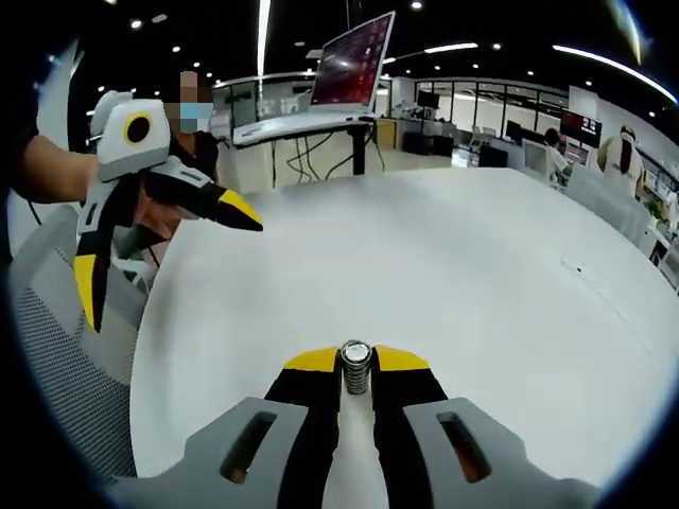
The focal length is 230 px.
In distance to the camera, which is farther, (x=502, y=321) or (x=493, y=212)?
(x=493, y=212)

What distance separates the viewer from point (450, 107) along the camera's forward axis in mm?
4565

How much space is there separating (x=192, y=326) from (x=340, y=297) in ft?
0.505

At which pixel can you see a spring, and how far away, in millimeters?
(355, 367), 108 millimeters

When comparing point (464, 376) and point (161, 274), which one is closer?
point (464, 376)

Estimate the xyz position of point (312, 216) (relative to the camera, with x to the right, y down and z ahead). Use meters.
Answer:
(-0.057, -0.054, 0.355)

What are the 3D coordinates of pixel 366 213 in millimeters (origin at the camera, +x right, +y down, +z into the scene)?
(30, -61, 364)

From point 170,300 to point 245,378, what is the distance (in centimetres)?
14.7

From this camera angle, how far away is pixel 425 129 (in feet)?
13.809

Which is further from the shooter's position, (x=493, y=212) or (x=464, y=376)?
(x=493, y=212)

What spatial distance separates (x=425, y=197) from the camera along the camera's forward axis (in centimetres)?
42.5

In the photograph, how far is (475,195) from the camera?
1.493 feet

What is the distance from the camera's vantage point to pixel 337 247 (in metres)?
0.284

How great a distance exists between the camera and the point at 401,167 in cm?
348.0

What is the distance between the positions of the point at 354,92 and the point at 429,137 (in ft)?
14.973

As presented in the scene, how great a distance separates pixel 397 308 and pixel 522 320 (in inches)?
5.44

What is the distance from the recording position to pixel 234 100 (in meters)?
4.089

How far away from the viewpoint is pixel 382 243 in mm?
290
